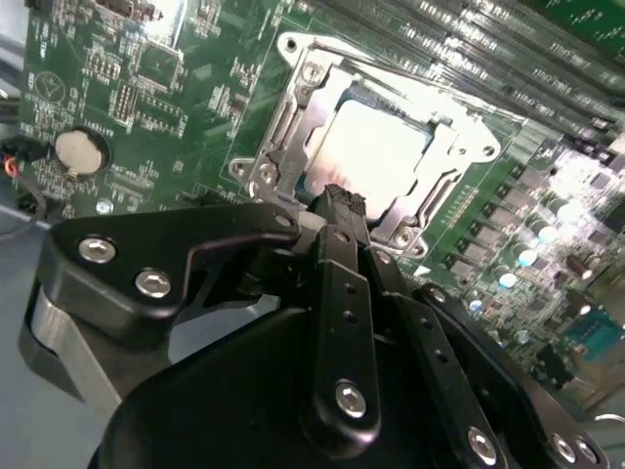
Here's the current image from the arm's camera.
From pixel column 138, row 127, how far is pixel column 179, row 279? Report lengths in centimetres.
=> The distance is about 12.0 cm.
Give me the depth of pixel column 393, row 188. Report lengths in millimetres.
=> About 168 mm from the camera.
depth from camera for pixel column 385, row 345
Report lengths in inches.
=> The depth is 3.6 in.
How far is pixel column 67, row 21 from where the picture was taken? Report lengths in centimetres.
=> 14.9 cm from the camera.
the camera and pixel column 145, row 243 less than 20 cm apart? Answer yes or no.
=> Yes
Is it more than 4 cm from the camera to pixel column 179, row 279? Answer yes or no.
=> Yes
